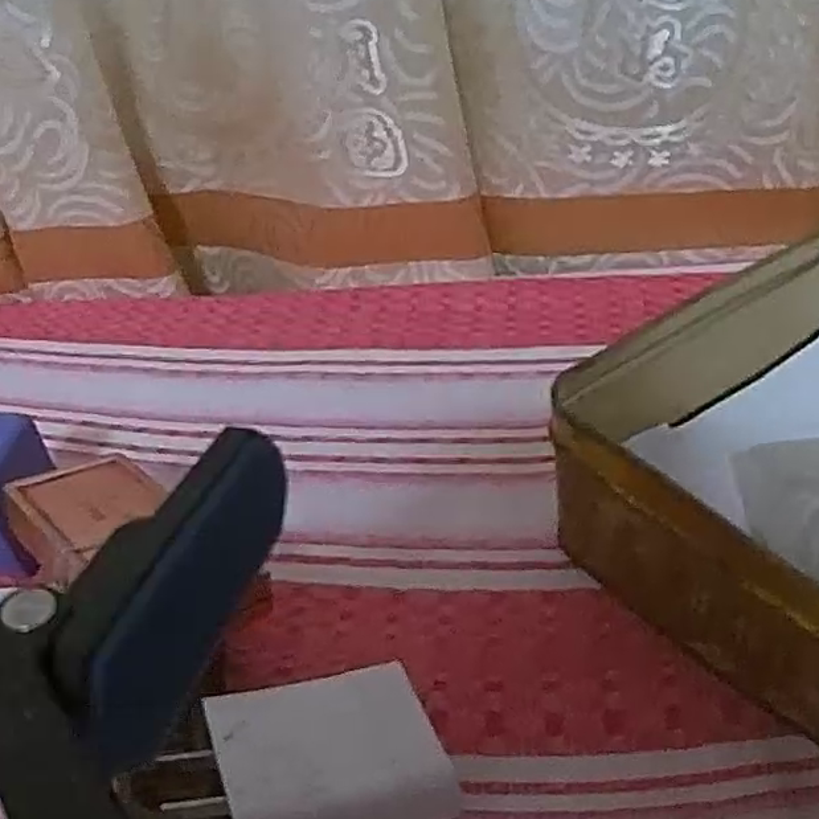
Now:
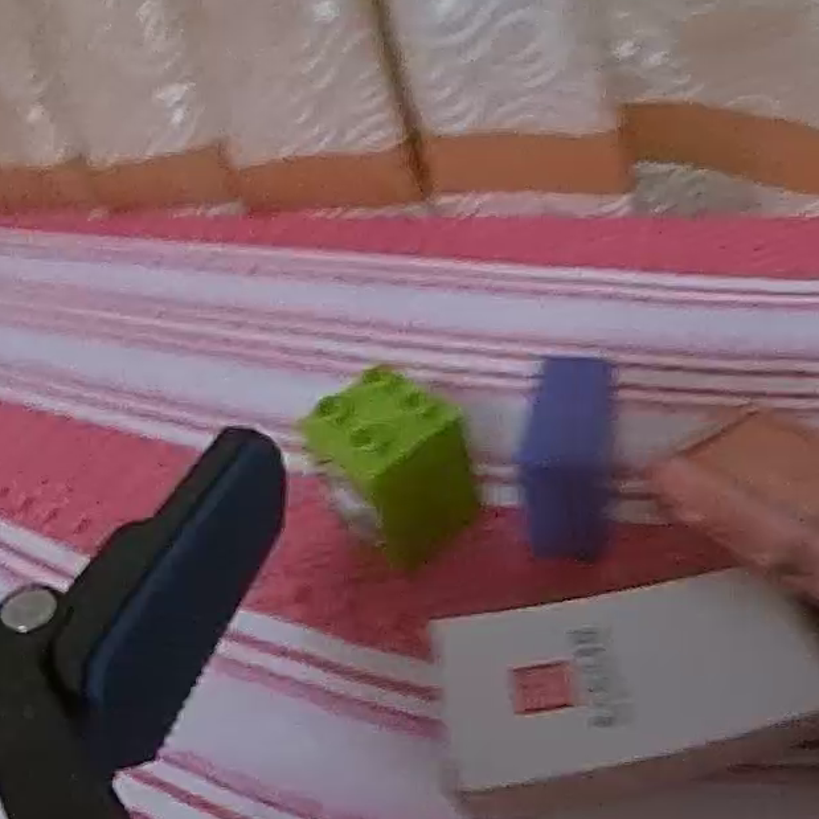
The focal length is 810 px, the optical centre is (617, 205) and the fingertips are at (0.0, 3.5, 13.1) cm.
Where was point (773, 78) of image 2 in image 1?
[269, 162]
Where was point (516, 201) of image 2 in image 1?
[82, 287]
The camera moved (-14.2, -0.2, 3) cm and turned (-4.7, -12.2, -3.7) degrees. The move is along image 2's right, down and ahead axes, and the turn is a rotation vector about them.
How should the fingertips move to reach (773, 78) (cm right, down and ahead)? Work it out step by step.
Match in image 1: (269, 162)
Lens distortion: too large to triangulate
Estimated depth ≈ 32.7 cm
Right of the camera = (x - centre x) · depth / focal length = (773 - 617) · 32.7 / 810 = 6.3 cm
Down from the camera = (y - centre y) · depth / focal length = (78 - 205) · 32.7 / 810 = -5.1 cm
Offset = (right, down, depth) - fingertips = (6.3, -5.1, 32.7) - (0.0, 3.5, 13.1) = (6.3, -8.6, 19.6) cm
If I closed now, would that point be between the fingertips? no
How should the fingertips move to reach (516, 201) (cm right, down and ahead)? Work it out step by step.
Match in image 1: (82, 287)
Lens distortion: too large to triangulate
Estimated depth ≈ 34.9 cm
Right of the camera = (x - centre x) · depth / focal length = (516 - 617) · 34.9 / 810 = -4.4 cm
Down from the camera = (y - centre y) · depth / focal length = (201 - 205) · 34.9 / 810 = -0.2 cm
Offset = (right, down, depth) - fingertips = (-4.4, -0.2, 34.9) - (0.0, 3.5, 13.1) = (-4.4, -3.7, 21.8) cm
If I closed now, would that point be between the fingertips? no
